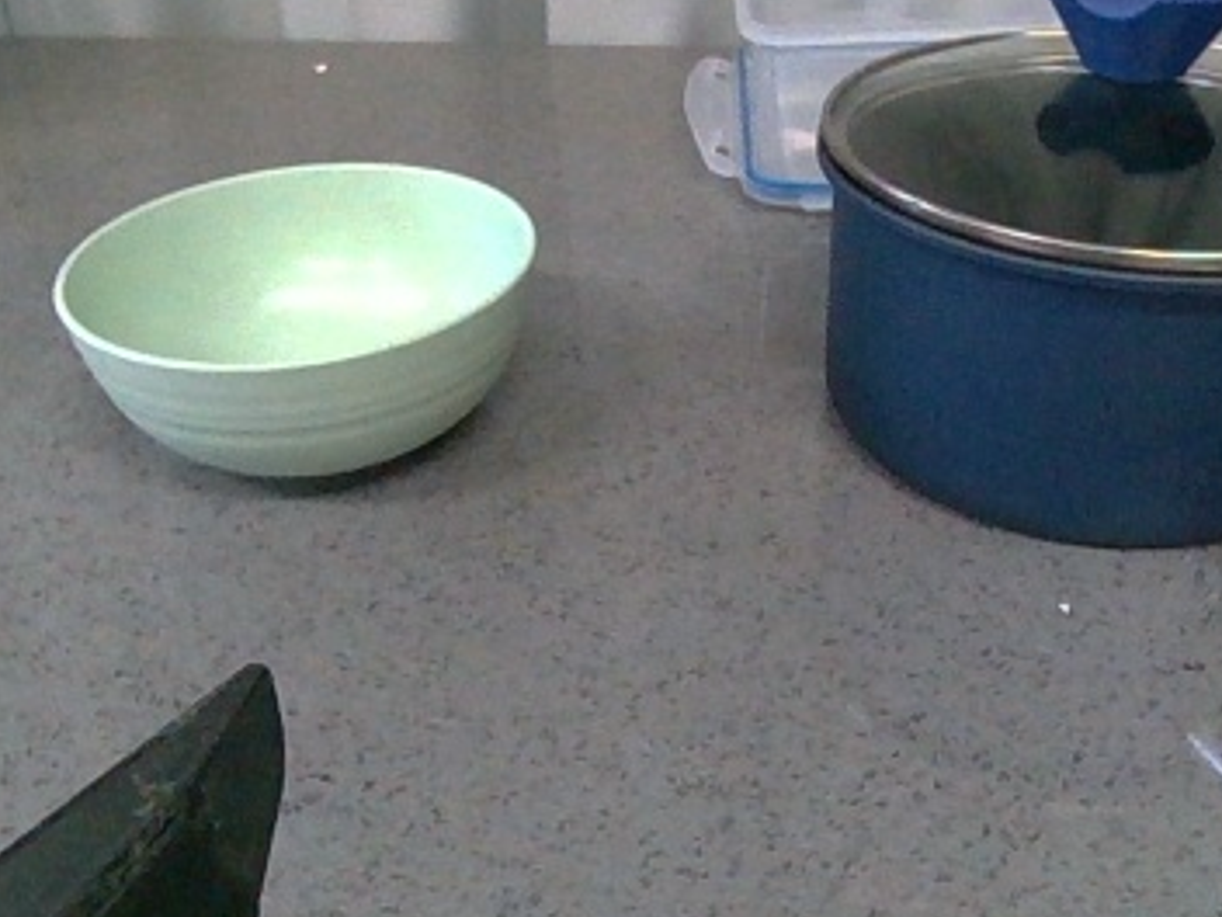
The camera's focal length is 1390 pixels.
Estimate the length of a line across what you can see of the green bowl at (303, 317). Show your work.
Real size ~ 12.1 cm
Edges: (60, 319), (519, 319)
Apparent size = 519 - 60 = 459 px
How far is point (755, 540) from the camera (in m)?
0.368
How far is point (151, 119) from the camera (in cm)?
66.4
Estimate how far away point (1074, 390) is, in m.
0.338
